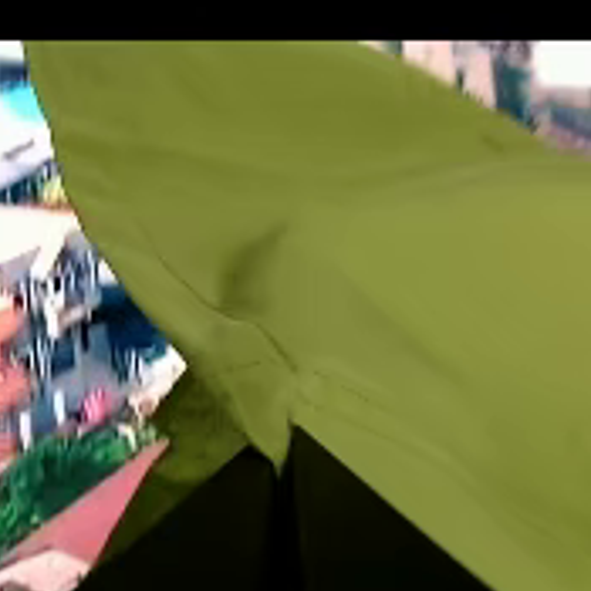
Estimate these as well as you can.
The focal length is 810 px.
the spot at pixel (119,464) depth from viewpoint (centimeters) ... 34.8
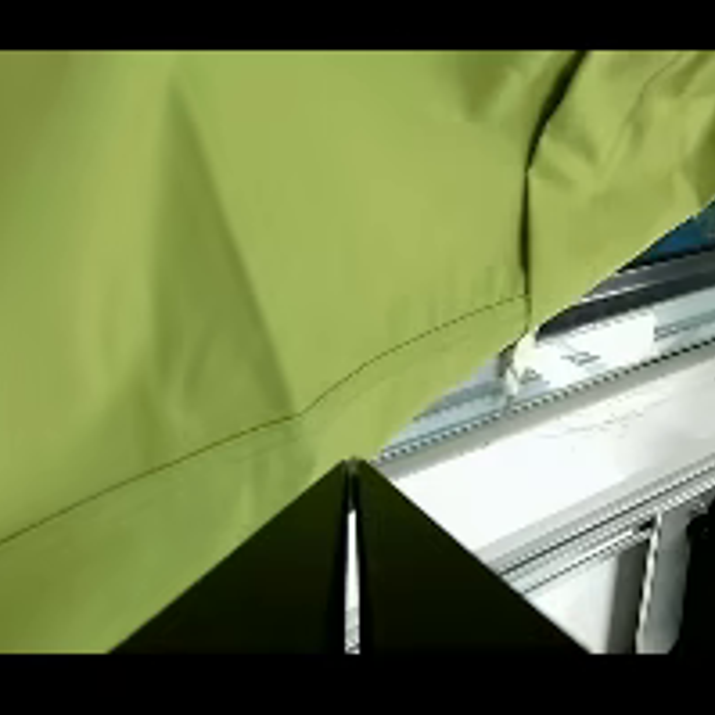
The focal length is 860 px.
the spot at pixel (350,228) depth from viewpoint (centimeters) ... 32.8
